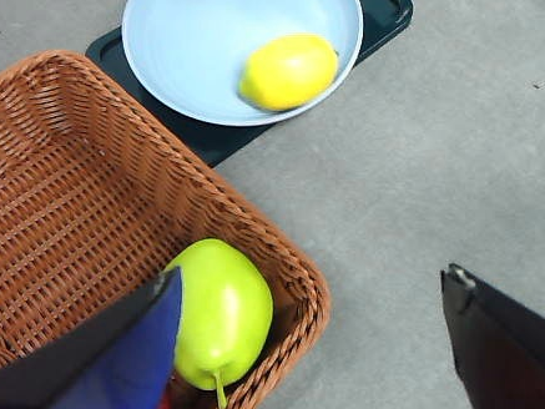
The gripper must shift which way to line up with the brown wicker basket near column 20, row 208, left or right?
The brown wicker basket is positioned to the gripper's left.

how far do the fingers have to go forward to get to the large green stemmed fruit
For the fingertips to be even with the large green stemmed fruit, the arm must advance 15.4cm.

What advance is still needed to bring the fingertips level with the brown wicker basket?
The forward offset of the brown wicker basket from the gripper's fingertips along the approach axis is 26.6cm.

The black tray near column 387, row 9 left of the gripper? Write 1 for yes and 0 for no.
0

Which way and how far, horizontally and vertically, to line the fingers up with the large green stemmed fruit?
Along its own axes, the gripper should go toward the large green stemmed fruit by 5.3cm left and 11.0cm down.

After a 20cm push forward along its pointing axis, is the end effector still shy of the yellow lemon? Write 1 for yes and 0 for no.
1

Let me know the depth of the black tray.
The black tray sits 53.3cm from the camera.

How far across, left or right, is the yellow lemon from the jaws?
Relative to the jaws, the side-to-side position of the yellow lemon is 1.9cm left.

